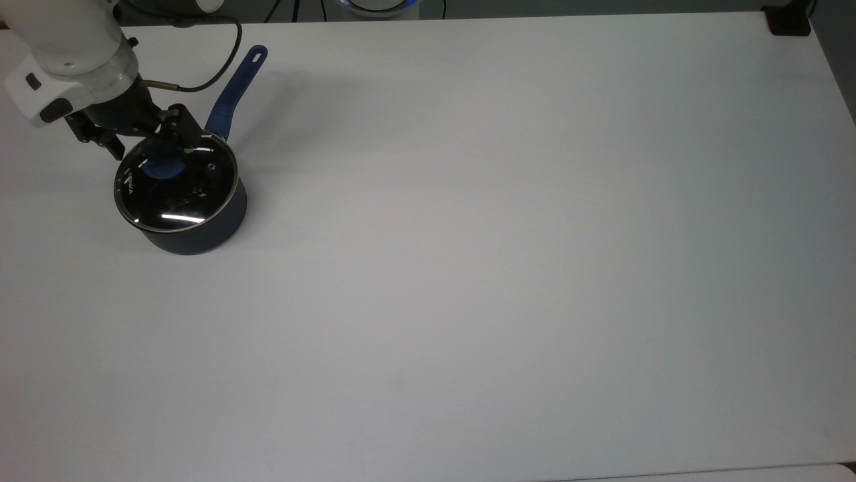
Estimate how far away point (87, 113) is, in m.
0.668
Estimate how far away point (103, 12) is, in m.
0.576
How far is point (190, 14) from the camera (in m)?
0.578
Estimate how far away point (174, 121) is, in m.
0.711
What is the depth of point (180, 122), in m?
0.715
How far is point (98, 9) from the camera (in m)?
0.566
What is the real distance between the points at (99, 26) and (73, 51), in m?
0.034
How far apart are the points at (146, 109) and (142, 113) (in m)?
0.007
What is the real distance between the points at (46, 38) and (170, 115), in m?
0.178
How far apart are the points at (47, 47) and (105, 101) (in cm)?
9.7
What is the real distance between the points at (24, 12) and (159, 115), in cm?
20.7
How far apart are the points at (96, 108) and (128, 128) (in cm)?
7.7
